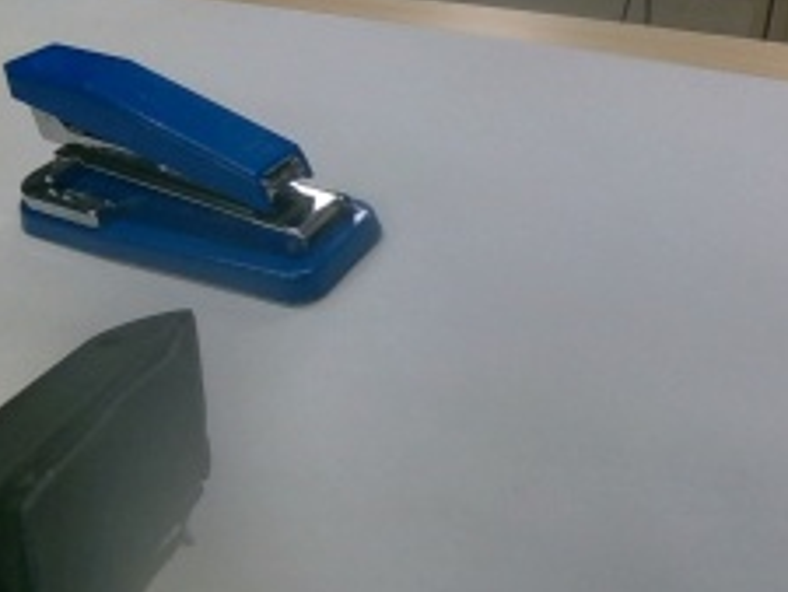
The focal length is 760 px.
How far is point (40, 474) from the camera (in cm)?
6.0
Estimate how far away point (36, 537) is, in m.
0.059
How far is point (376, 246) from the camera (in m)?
0.262
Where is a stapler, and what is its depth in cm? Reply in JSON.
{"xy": [173, 190], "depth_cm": 25.4}
